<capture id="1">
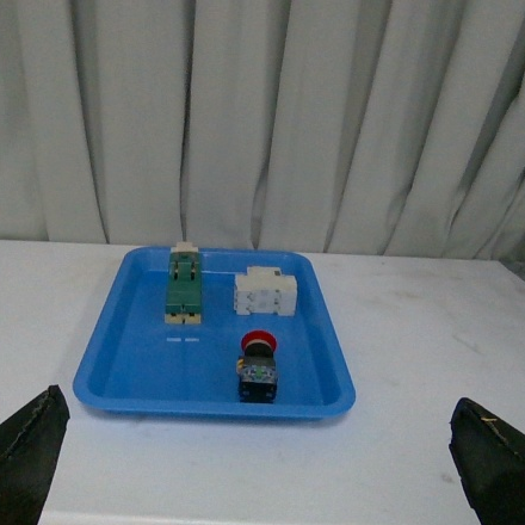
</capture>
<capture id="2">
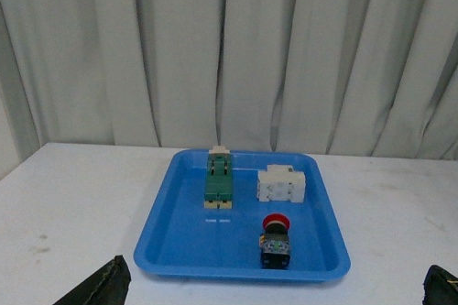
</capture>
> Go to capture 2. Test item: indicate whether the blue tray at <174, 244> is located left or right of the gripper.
Should be left.
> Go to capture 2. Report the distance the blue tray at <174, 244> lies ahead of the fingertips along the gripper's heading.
I'd say 32 centimeters.
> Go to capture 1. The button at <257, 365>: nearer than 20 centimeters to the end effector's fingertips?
No.
